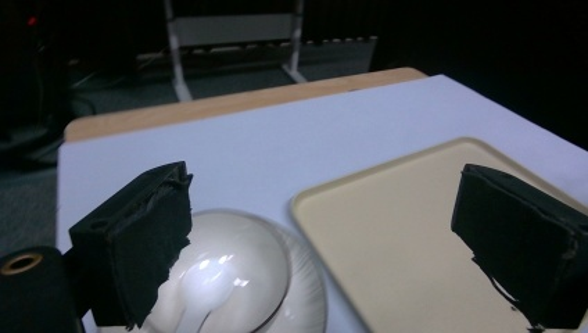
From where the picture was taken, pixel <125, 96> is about 173.2 cm away.
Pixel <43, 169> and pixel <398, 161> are 149.4 cm apart.
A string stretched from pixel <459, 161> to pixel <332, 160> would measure 20.8 cm.
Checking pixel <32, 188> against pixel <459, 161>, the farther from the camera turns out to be pixel <32, 188>.
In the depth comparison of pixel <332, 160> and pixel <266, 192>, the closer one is pixel <266, 192>.
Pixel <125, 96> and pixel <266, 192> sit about 169.6 cm from each other.
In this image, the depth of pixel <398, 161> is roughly 45.1 cm.
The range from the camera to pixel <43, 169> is 128.8 cm.
